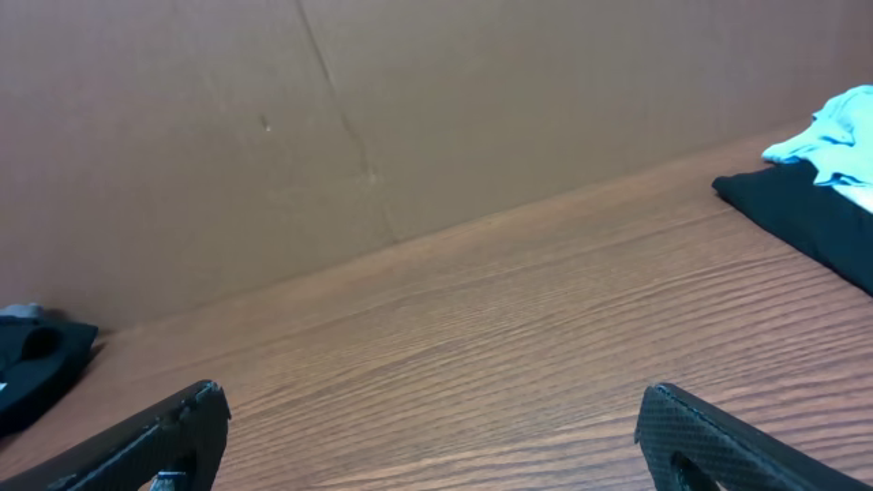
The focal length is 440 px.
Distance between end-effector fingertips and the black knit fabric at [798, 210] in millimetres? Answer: 447 millimeters.
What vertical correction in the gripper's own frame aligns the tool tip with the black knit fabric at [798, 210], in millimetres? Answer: 65 millimeters down.
